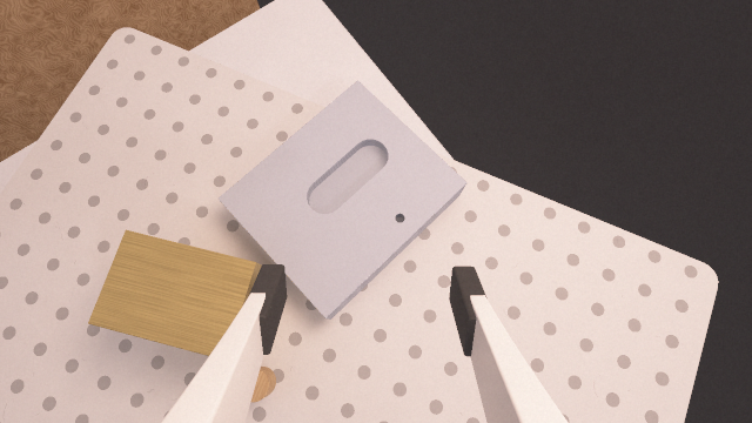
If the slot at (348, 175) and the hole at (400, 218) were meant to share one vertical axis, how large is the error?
approx. 6 cm
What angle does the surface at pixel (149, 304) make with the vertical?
approx. 90°
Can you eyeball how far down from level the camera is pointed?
approx. 75°
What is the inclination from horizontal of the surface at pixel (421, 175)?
approx. 0°
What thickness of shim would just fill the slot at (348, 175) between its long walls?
approx. 3 cm
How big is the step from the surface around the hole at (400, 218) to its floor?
approx. 1 cm
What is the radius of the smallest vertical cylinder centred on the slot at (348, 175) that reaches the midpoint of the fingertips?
approx. 11 cm
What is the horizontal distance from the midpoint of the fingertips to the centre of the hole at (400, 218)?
approx. 7 cm
